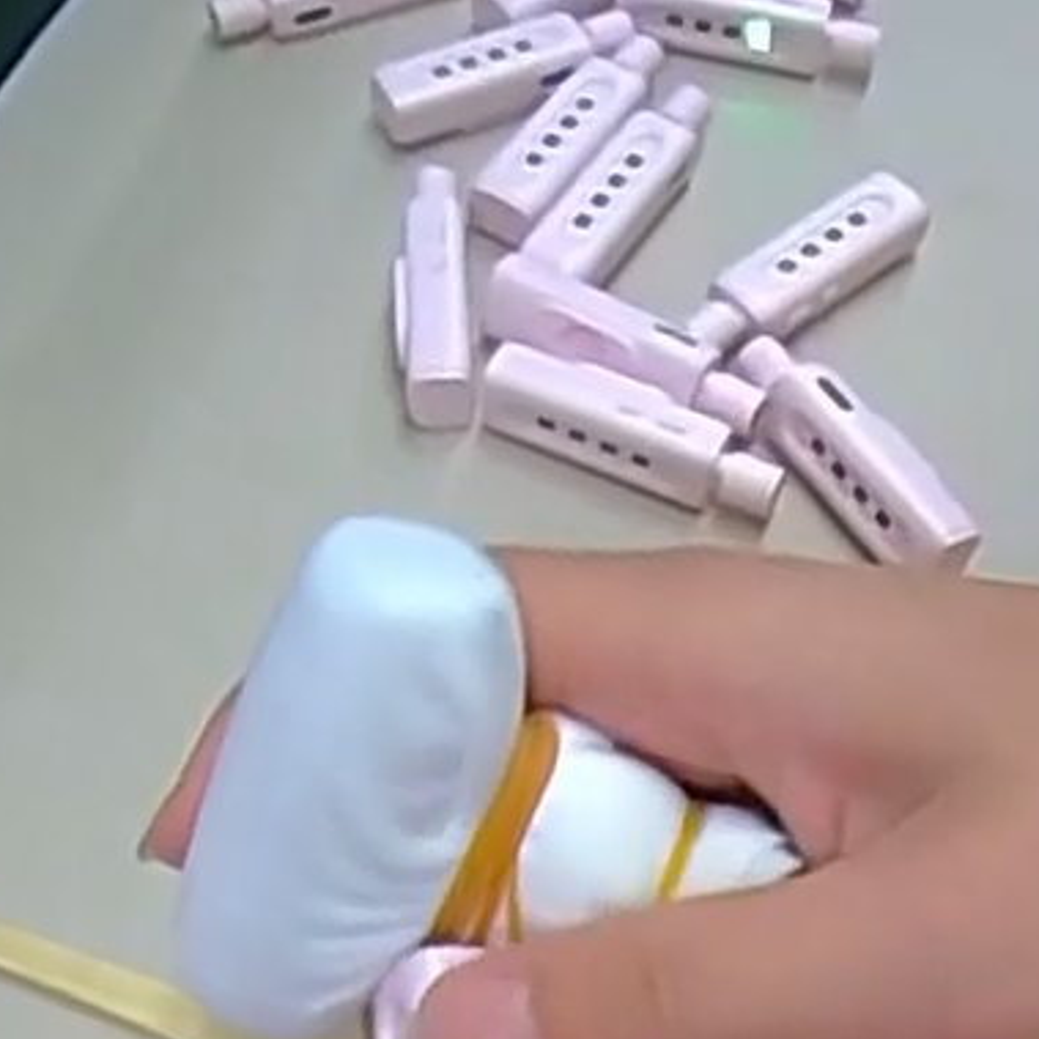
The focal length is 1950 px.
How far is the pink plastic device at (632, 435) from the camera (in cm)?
35.5
